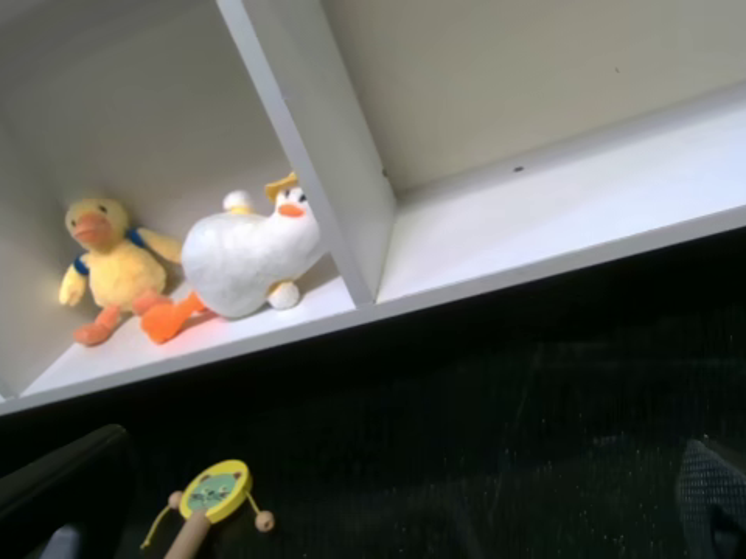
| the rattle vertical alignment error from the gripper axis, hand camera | 8.3 in down. |
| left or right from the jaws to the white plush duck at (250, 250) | Left. |
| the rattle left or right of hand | Left. |
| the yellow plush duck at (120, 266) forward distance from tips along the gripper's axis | 12.7 in. |
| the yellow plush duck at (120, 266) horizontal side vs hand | Left. |
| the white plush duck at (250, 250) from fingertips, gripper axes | 3.6 in left, 2.7 in down, 9.3 in forward. |
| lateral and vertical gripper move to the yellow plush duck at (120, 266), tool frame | 9.2 in left, 4.9 in down. |
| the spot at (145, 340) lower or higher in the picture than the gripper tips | Higher. |
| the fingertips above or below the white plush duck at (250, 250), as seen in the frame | Below. |
